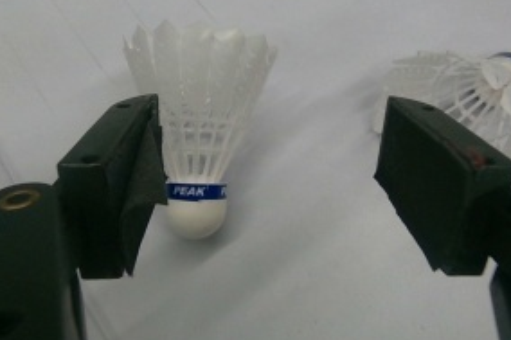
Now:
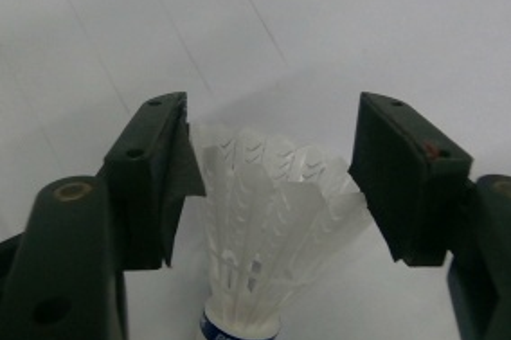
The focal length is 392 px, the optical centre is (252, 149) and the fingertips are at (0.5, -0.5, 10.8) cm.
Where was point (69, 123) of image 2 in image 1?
[58, 81]
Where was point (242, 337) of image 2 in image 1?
[193, 182]
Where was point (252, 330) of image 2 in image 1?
[204, 177]
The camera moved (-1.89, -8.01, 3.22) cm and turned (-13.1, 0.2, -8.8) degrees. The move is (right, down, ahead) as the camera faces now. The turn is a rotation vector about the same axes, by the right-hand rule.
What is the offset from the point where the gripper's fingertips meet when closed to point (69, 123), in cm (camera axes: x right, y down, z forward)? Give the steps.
Same point in image 1: (58, 81)
Lens distortion: small
Corrected for the turn = (58, 81) rotated by (13.1, -0.2, 8.8) degrees = (62, -49)
Parallax in y = -49 − 123 = -172 px
Pixels from centre = -49 − 149 = -198 px
Depth = (focal length × move down − pixels from centre × move ahead) ÷ parallax = (392 × (-8.01) − (-198) × 3.22) ÷ (-172) = (-3139.92 − (-637.56)) ÷ (-172) = -2502.36 ÷ (-172) = 14.5 cm
Right of the camera = (x − centre x) × depth ÷ focal length = (69 − 252) × 14.5 ÷ 392 = -6.8 cm
Down from the camera = (y − centre y) × depth ÷ focal length = (123 − 149) × 14.5 ÷ 392 = -1.0 cm
Offset = (right, down, depth) − fingertips = (-6.8, -1.0, 14.5) − (0.5, -0.5, 10.8) = (-7.3, -0.5, 3.7) cm
Would closing now pinch that exact spot? no
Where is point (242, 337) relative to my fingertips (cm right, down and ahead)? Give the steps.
Same point in image 1: (193, 182)
Lens distortion: small
Corrected for the turn = (193, 182) rotated by (13.1, -0.2, 8.8) degrees = (194, 83)
Parallax in y = 83 − 337 = -254 px
Pixels from centre = 83 − 149 = -66 px
Depth = (focal length × move down − pixels from centre × move ahead) ÷ parallax = (392 × (-8.01) − (-66) × 3.22) ÷ (-254) = (-3139.92 − (-212.52)) ÷ (-254) = -2927.4 ÷ (-254) = 11.5 cm
Right of the camera = (x − centre x) × depth ÷ focal length = (242 − 252) × 11.5 ÷ 392 = -0.3 cm
Down from the camera = (y − centre y) × depth ÷ focal length = (337 − 149) × 11.5 ÷ 392 = 5.5 cm
Offset = (right, down, depth) − fingertips = (-0.3, 5.5, 11.5) − (0.5, -0.5, 10.8) = (-0.8, 6.0, 0.7) cm
Would closing now pinch that exact spot? no
